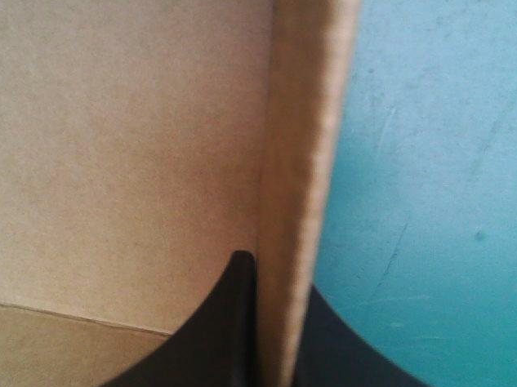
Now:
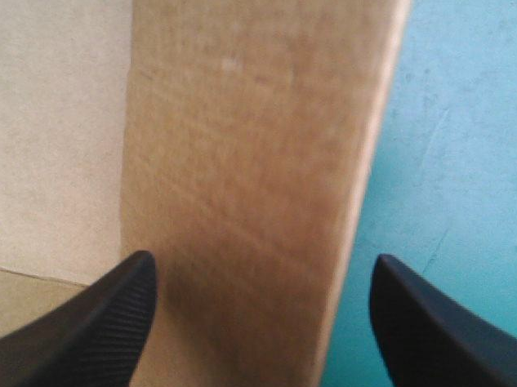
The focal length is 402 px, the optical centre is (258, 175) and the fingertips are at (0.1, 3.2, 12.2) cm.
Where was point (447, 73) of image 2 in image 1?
[390, 72]
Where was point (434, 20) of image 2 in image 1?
[374, 21]
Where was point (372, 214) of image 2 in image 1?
[331, 214]
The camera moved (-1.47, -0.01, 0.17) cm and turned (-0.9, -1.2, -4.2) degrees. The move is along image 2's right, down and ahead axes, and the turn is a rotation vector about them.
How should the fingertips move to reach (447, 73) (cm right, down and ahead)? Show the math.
Match in image 1: (390, 72)
Lens distortion: small
Without the rotation = (390, 72) rotated by (0.9, 1.2, 4.2) degrees = (407, 75)
Parallax in x = 407 - 447 = -40 px
Pixels from centre = 407 - 258 = 149 px
Depth = (focal length * move right - pixels from centre * move ahead) / parallax = (402 * (-1.47) - 149 * 0.17) / (-40) = (-590.94 - 25.33) / (-40) = -616.27 / (-40) = 15.4 cm
Right of the camera ~ 7.1 cm
Down from the camera ~ -3.8 cm
From the fingertips = (right, down, depth) - fingertips = (7.1, -3.8, 15.4) - (0.1, 3.2, 12.2) = (7.0, -7.0, 3.2) cm
Between the fingers? no
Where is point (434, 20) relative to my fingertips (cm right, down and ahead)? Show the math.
Match in image 1: (374, 21)
Lens distortion: small
Without the rotation = (374, 21) rotated by (0.9, 1.2, 4.2) degrees = (395, 22)
Parallax in x = 395 - 434 = -39 px
Pixels from centre = 395 - 258 = 137 px
Depth = (focal length * move right - pixels from centre * move ahead) / parallax = (402 * (-1.47) - 137 * 0.17) / (-39) = (-590.94 - 23.29) / (-39) = -614.23 / (-39) = 15.7 cm
Right of the camera = (x - centre x) * depth / focal length = (434 - 258) * 15.7 / 402 = 6.9 cm
Down from the camera = (y - centre y) * depth / focal length = (20 - 175) * 15.7 / 402 = -6.1 cm
From the fingertips = (right, down, depth) - fingertips = (6.9, -6.1, 15.7) - (0.1, 3.2, 12.2) = (6.8, -9.3, 3.5) cm
Between the fingers? no
